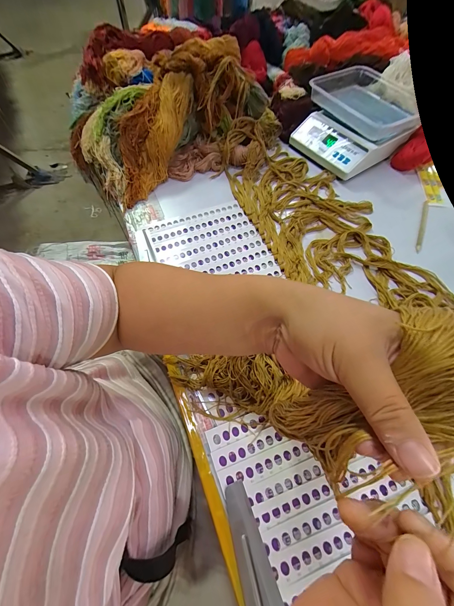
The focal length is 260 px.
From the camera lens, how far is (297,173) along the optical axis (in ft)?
2.005

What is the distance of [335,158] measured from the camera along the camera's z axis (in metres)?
0.602

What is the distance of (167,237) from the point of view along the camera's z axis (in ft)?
1.706

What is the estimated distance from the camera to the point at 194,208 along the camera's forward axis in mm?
551

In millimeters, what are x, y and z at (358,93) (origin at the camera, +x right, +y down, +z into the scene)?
(336, -540, 672)

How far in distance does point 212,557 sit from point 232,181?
696 millimetres

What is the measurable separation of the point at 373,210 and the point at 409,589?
602 mm

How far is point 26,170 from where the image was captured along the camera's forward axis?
55.14 inches

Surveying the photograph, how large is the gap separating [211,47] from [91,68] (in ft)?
1.003

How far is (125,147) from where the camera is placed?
21.11 inches

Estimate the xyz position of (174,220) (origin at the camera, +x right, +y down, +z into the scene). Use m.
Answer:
(-0.111, -0.173, 0.539)

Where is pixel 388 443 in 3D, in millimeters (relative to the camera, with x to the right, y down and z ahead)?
(76, 66, 126)

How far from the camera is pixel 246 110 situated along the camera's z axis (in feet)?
1.940

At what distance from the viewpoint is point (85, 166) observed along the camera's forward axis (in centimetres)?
62.0

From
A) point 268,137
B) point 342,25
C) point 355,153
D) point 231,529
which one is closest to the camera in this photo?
point 231,529

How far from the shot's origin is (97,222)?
1342 millimetres

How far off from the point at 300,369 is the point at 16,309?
201mm

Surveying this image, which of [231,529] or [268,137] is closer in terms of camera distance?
[231,529]

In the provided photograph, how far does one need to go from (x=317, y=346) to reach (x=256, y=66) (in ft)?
2.977

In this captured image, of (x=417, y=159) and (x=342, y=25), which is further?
(x=342, y=25)

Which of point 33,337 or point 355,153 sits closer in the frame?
point 33,337

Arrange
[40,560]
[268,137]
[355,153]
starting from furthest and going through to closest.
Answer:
1. [268,137]
2. [355,153]
3. [40,560]

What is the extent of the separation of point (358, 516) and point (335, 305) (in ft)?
0.347
